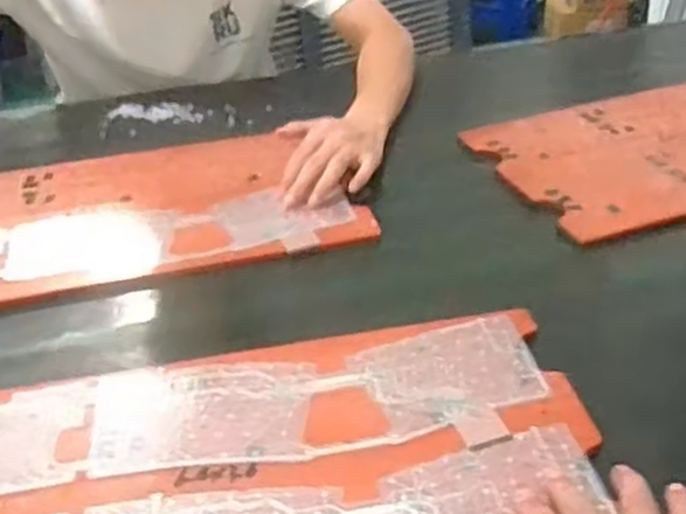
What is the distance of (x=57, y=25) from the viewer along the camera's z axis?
1.143 meters

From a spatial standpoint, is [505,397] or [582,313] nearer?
[505,397]

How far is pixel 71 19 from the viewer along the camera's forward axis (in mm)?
1145

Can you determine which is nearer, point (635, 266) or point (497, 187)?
point (635, 266)

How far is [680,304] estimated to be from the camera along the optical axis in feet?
2.362

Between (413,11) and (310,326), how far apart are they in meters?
1.830

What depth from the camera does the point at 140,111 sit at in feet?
3.660

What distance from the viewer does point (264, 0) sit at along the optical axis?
115.1cm

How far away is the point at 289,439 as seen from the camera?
58.9 centimetres

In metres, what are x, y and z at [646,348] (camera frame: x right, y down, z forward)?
(0.250, 0.076, 0.705)

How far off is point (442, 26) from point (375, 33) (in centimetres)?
145.9

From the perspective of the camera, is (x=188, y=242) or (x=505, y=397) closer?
(x=505, y=397)

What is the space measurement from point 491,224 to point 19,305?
1.398 ft

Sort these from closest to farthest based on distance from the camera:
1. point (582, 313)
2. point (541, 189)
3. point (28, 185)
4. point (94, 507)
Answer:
point (94, 507), point (582, 313), point (541, 189), point (28, 185)

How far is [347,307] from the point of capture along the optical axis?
2.499ft

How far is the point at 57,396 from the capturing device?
64.8 centimetres

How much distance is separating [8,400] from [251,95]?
1.891 feet

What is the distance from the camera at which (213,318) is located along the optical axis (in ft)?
2.444

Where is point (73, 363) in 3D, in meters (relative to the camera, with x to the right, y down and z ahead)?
(-0.209, 0.083, 0.702)

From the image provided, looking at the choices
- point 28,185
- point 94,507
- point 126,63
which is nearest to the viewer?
point 94,507

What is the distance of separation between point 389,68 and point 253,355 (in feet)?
1.631

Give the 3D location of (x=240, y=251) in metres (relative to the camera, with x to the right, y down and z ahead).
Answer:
(-0.091, -0.005, 0.796)

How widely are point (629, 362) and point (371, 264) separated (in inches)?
9.51
